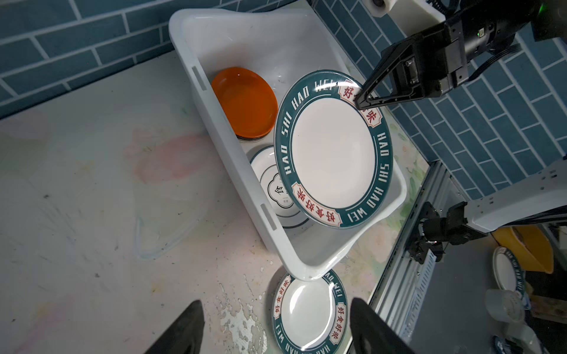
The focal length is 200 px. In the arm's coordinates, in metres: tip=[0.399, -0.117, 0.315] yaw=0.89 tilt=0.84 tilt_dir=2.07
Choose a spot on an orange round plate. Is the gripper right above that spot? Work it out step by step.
Orange round plate: pixel (245, 102)
Where the gripper would land: (208, 272)
Error right in the image ≈ 0.046 m
Error up in the image ≈ 0.331 m
Image right, in the arm's axes = (cos(yaw), sin(yaw)) = (cos(0.89), sin(0.89)) = (0.629, 0.777)
Image up, in the arm's axes = (-sin(yaw), cos(yaw)) = (-0.777, 0.629)
Move = error right × image right + error up × image up = 0.046 × (0.629, 0.777) + 0.331 × (-0.777, 0.629) = (-0.228, 0.244) m
New position = tip + move = (0.399, -0.117) + (-0.228, 0.244) = (0.171, 0.127) m
Length of the move = √((-0.228)² + 0.244²) = 0.334 m
Lined up (within 0.02 m)? 0.334 ≥ 0.02, so no
